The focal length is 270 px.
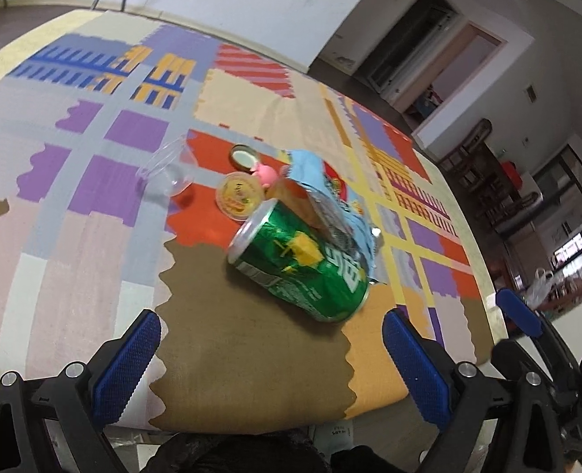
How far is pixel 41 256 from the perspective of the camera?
0.135m

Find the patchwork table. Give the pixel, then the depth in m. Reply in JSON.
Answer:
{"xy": [54, 248], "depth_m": 0.144}

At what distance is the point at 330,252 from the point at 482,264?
731mm

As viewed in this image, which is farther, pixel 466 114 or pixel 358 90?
pixel 358 90

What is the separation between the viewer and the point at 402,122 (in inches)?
132.39

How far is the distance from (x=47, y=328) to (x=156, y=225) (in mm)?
125

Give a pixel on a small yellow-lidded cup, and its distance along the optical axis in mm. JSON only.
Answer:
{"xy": [240, 196], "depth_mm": 245}

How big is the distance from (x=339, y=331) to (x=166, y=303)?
0.166 m

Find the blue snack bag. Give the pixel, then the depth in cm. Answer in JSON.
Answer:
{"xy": [325, 199], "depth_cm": 19.9}

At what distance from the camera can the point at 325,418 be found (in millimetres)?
209

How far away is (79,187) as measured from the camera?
17.8 centimetres

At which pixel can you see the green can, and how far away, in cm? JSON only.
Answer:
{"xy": [302, 266], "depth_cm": 19.3}

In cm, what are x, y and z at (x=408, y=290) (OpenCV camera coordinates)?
(17.1, 7.8, 36.3)

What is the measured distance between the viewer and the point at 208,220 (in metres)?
0.241

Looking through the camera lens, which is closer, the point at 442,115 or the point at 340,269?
the point at 340,269

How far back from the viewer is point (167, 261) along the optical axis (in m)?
0.198

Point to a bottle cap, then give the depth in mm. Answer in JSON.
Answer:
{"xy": [243, 156], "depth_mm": 312}

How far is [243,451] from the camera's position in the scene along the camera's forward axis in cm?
23.2

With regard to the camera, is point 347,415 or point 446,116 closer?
point 347,415

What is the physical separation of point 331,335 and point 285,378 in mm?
68

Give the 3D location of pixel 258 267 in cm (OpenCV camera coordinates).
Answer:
(-2.3, 2.3, 19.7)

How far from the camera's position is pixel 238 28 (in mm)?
1720

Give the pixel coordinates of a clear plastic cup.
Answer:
(166,168)
